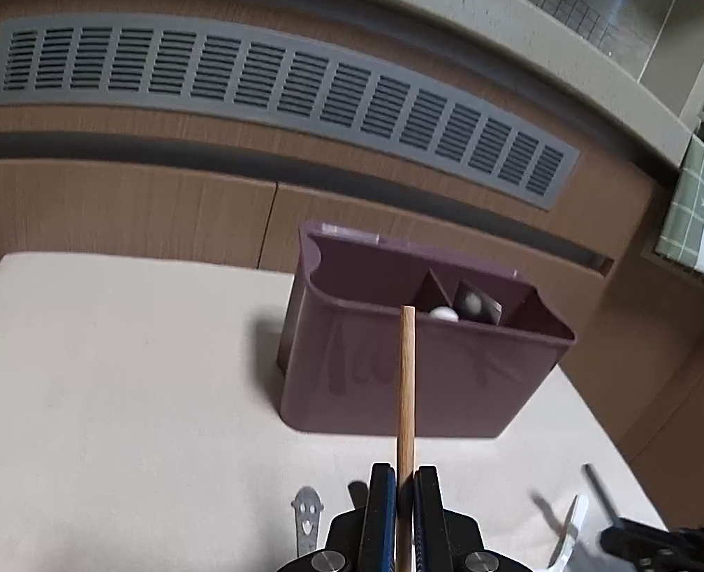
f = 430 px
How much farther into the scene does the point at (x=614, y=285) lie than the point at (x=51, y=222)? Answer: 19.8 cm more distance.
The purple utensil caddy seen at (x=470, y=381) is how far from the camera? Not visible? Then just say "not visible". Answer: About 26.5 cm.
